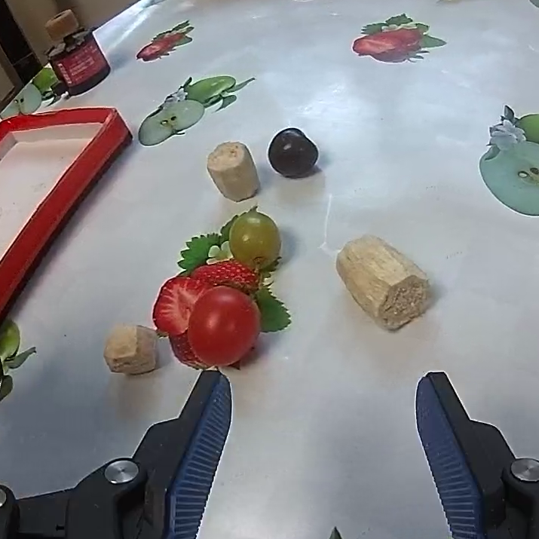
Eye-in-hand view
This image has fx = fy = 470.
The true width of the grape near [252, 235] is 2.5 cm.
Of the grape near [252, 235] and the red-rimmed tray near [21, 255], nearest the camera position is the grape.
